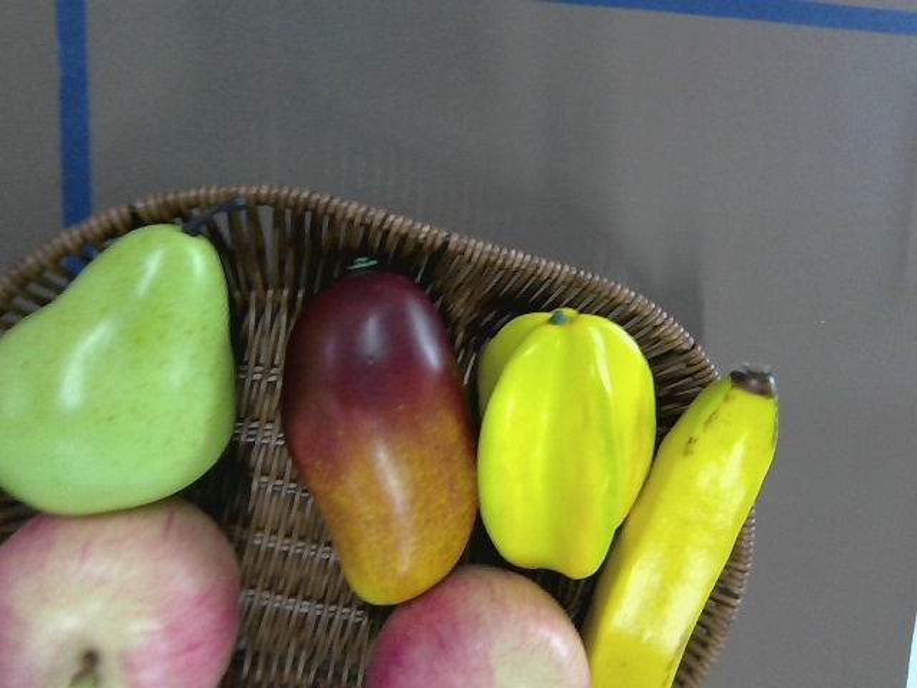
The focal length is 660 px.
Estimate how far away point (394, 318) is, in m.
0.210
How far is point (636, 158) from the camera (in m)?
0.286
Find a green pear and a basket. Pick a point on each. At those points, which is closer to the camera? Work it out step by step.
Green pear: at (119, 379), depth: about 18.4 cm
Basket: at (291, 240), depth: about 22.7 cm
Compare the depths: 18.4 < 22.7
Closer: green pear
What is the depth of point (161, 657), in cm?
18.9
